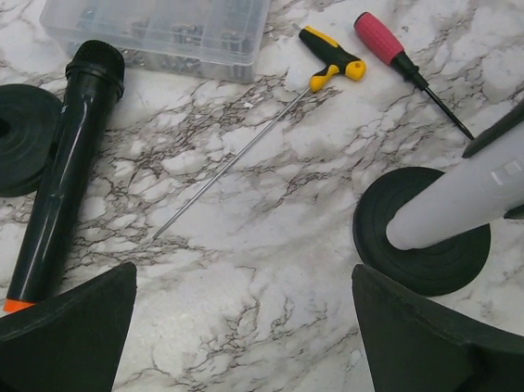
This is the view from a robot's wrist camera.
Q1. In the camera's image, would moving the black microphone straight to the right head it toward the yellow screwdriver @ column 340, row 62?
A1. yes

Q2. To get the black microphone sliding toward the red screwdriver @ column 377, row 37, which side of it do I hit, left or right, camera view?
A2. left

